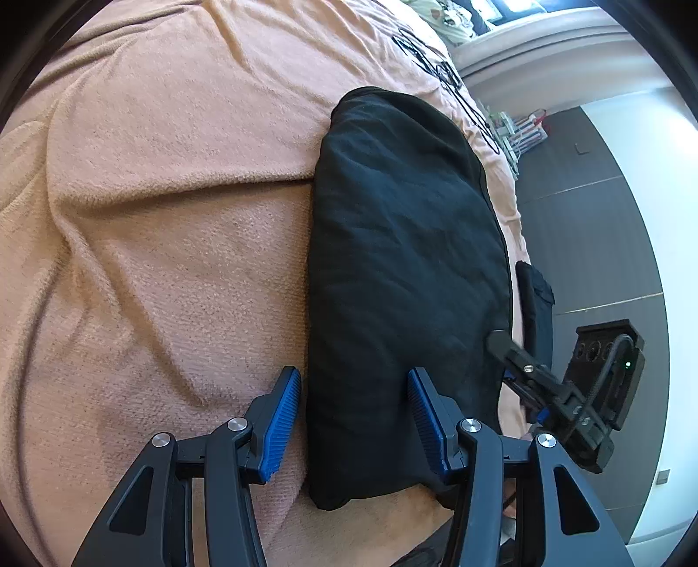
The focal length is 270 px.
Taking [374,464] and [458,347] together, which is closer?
[374,464]

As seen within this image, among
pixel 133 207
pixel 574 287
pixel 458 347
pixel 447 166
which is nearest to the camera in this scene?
pixel 133 207

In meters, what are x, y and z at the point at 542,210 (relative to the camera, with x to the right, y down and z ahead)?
(1.093, -0.517, 1.174)

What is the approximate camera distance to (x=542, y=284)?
1.562 ft

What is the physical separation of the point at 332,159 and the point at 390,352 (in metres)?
0.106

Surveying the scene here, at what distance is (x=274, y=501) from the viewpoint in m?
0.095

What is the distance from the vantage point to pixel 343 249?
0.121 m

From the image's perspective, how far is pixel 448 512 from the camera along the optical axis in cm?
19.1

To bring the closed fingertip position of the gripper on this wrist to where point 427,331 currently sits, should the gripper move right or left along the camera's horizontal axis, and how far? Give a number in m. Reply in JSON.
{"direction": "right", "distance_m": 0.040}

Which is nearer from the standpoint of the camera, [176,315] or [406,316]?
[176,315]

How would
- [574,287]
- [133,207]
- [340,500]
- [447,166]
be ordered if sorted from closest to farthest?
[133,207], [340,500], [447,166], [574,287]

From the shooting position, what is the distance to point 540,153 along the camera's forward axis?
3.811 ft

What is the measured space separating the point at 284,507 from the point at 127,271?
0.122m

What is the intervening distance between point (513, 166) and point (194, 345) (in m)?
1.706

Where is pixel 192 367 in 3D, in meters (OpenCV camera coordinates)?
(-0.057, 0.024, 0.083)

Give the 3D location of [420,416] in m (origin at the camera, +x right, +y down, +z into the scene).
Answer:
(0.028, 0.046, 0.098)

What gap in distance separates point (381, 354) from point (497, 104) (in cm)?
174.9

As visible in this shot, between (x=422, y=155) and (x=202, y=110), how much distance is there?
14.8 cm

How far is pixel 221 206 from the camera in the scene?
0.103 m

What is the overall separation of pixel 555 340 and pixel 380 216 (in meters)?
1.415

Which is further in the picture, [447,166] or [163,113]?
[447,166]

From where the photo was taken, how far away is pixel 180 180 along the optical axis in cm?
8.9

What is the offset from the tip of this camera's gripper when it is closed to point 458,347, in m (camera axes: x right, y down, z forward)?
(0.065, -0.007, 0.018)

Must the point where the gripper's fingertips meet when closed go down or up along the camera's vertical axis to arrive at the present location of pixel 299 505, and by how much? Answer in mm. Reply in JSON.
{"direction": "down", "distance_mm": 67}

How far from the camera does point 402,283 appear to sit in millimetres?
129

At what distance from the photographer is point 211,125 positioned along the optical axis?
10.1 cm

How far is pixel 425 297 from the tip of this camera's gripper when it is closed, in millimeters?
55
